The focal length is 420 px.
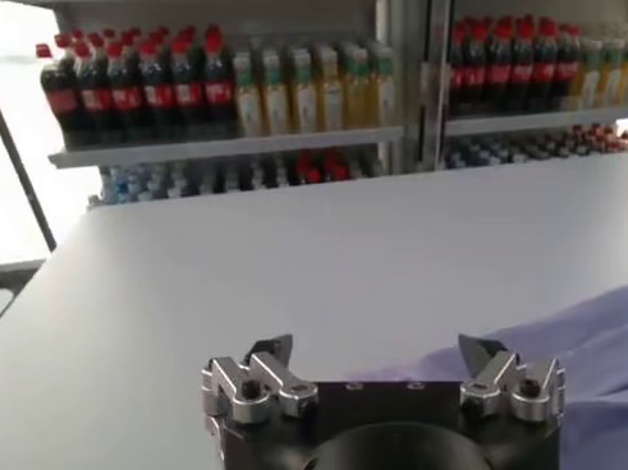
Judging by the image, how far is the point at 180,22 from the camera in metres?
1.264

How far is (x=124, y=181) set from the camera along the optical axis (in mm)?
1281

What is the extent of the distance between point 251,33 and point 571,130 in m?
1.131

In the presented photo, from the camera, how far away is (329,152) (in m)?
1.317

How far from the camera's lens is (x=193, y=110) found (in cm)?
107.2

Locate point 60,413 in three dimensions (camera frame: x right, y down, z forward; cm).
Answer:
(-18.2, 12.9, 31.7)

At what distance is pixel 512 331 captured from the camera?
1.132 ft

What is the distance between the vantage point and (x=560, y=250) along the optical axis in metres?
0.450

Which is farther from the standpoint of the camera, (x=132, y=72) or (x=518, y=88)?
(x=518, y=88)

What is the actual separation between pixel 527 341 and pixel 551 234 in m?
0.206

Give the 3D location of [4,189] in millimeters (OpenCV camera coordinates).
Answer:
(-1174, -172, 1708)

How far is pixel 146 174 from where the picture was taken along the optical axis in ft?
4.215

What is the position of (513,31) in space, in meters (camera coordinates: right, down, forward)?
(0.555, -0.566, 1.129)

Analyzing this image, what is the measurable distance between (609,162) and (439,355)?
1.854 ft

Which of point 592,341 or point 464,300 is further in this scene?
point 464,300

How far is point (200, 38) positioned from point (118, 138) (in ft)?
1.286

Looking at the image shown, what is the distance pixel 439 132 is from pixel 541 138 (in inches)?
23.67

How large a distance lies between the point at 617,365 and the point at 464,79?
0.991 meters

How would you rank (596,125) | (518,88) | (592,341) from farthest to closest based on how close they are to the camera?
(596,125), (518,88), (592,341)

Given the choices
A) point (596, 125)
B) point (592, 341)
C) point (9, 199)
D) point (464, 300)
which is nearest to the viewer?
point (592, 341)

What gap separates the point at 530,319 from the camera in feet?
1.179

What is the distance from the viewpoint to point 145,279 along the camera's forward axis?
0.460 m

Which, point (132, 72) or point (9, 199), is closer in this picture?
point (132, 72)
